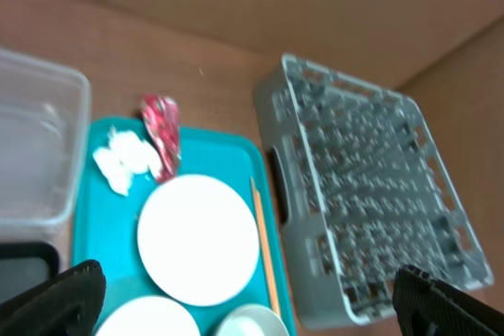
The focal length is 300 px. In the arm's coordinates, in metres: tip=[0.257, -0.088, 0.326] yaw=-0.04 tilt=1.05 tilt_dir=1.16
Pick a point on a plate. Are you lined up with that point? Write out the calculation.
Plate: pixel (198, 243)
Where the gripper would land, going straight down: (91, 309)
Error right in the picture ≈ 0.125 m
Error up in the picture ≈ 0.095 m
Picture right, in the arm's axes = (cos(yaw), sin(yaw)) = (cos(-0.04), sin(-0.04)) = (0.999, -0.040)
Picture up, in the arm's axes = (-sin(yaw), cos(yaw)) = (0.040, 0.999)
Move = error right * picture right + error up * picture up = 0.125 * (0.999, -0.040) + 0.095 * (0.040, 0.999) = (0.129, 0.090) m
New position = tip + move = (0.257, -0.088) + (0.129, 0.090) = (0.386, 0.002) m
Length of the move = sqrt(0.129^2 + 0.090^2) = 0.157 m
Lined up (within 0.02 m)? 0.157 >= 0.02, so no
